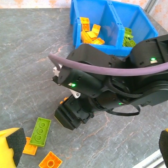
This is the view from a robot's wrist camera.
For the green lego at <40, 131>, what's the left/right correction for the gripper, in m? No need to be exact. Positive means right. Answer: -0.12
